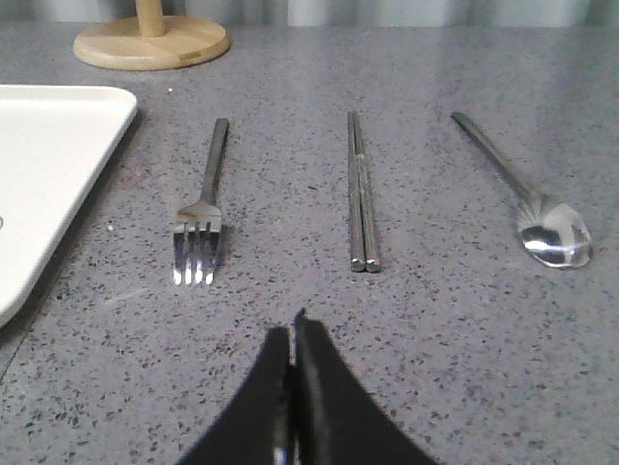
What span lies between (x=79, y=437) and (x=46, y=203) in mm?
160

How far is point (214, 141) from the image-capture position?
37.6 centimetres

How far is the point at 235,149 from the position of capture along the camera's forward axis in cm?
37.5

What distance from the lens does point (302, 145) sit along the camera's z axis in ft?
1.252

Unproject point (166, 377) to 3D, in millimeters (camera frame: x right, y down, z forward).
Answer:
(-56, 57, 219)

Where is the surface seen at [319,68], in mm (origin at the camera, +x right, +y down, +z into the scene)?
(9, -149, 504)

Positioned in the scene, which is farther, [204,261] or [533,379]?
[204,261]

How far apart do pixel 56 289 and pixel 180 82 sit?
265 millimetres

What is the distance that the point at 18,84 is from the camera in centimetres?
45.5

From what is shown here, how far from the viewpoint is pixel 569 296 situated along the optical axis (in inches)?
10.42

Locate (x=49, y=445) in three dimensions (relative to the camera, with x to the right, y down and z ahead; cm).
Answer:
(-9.1, 7.4, 19.4)

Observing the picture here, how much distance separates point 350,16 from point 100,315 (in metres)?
0.483

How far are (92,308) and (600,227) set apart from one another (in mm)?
264

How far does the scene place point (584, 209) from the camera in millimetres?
325

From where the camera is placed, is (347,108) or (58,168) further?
(347,108)

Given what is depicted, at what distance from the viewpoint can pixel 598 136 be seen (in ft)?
1.319

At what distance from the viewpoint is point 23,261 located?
10.57 inches

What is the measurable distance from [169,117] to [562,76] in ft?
1.120

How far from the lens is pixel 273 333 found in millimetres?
109

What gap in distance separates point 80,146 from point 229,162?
0.102 m

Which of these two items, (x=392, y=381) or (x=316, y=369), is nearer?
(x=316, y=369)

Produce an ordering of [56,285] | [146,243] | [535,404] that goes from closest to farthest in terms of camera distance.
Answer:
[535,404], [56,285], [146,243]

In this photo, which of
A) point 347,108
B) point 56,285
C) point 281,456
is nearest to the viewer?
point 281,456
